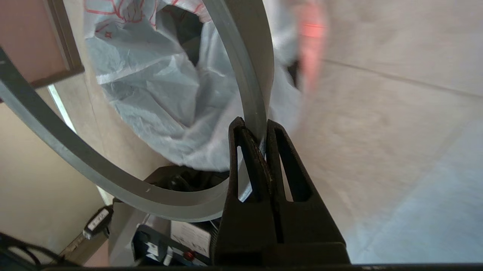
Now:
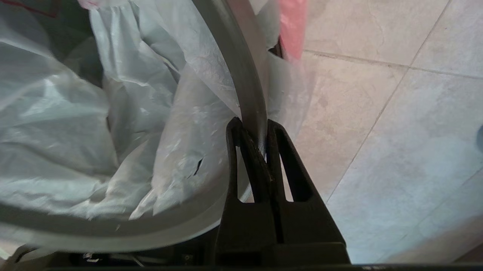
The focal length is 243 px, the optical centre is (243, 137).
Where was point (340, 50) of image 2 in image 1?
[405, 73]
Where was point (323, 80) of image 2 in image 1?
[386, 100]
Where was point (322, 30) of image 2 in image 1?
[388, 54]
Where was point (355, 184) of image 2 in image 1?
[415, 216]
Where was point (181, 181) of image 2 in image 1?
hidden
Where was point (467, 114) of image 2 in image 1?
out of view
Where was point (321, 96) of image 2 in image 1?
[382, 115]
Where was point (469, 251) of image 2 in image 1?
out of view
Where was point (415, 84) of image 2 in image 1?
out of view
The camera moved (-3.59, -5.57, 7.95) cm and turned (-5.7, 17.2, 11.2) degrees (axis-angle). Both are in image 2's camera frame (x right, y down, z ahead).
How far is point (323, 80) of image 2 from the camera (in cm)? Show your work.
In image 1: (386, 100)
Lens distortion: small
Without the rotation = (386, 100) rotated by (5.7, -17.2, -11.2) degrees = (292, 62)
Shift in x = 292 − 323 = -31 px
Pixels from centre = 292 − 243 = 49 px
Depth = (focal length × move right − pixels from centre × move ahead) ÷ shift = (243 × (-3.59) − 49 × 7.95) ÷ (-31) = (-872.37 − 389.55) ÷ (-31) = -1261.92 ÷ (-31) = 40.7 cm
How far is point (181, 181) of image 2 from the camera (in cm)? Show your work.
In image 1: hidden, so can't triangulate
Depth by eye ≈ 18.7 cm
